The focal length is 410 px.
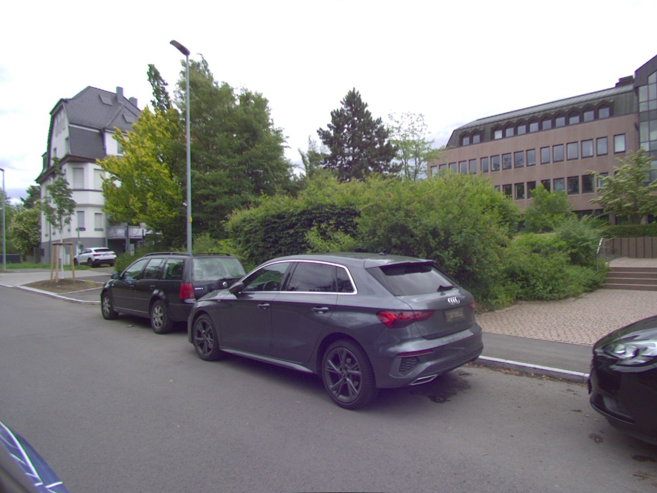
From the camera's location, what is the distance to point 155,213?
797 inches

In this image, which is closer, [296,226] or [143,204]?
[296,226]

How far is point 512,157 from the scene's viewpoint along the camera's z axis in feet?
155

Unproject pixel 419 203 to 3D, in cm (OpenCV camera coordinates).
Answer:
(188, -87, 835)

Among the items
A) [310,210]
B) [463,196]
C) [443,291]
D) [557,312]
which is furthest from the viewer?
[310,210]

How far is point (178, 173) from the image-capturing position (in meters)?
24.2

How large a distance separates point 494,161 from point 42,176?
172ft

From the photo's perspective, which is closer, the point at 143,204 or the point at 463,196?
the point at 463,196

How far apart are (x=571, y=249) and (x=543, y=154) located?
4271 centimetres

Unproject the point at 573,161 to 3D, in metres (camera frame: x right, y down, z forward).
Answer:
(26.33, -8.86, 42.77)

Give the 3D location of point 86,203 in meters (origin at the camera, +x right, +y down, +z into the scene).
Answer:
(-20.80, -3.62, 36.27)

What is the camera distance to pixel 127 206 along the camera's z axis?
21341 millimetres

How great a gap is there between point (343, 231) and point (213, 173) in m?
10.3

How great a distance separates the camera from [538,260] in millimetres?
10157

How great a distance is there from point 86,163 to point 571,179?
49.8 m

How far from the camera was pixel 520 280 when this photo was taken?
9606 mm

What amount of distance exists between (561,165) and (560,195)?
5674 millimetres

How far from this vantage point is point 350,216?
1058 cm

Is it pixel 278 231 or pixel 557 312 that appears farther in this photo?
pixel 278 231

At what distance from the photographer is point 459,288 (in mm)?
4124

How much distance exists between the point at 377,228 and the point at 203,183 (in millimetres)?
12666

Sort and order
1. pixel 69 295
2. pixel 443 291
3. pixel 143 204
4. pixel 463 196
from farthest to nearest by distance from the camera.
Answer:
pixel 143 204 → pixel 69 295 → pixel 463 196 → pixel 443 291

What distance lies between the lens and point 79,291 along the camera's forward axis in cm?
1525
